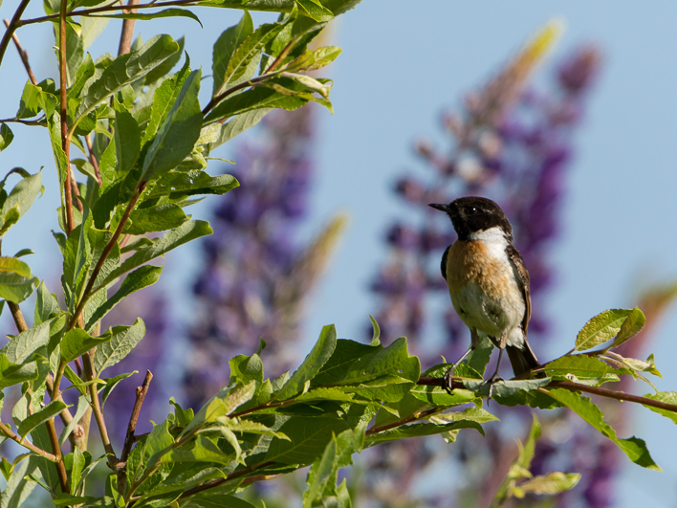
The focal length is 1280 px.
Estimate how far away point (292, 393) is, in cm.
79.9
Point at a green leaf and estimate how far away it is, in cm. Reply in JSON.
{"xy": [156, 248], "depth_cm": 84.8}
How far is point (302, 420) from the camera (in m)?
0.825
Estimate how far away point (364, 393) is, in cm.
82.0
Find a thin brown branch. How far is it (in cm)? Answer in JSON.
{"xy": [105, 255], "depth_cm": 82.4}
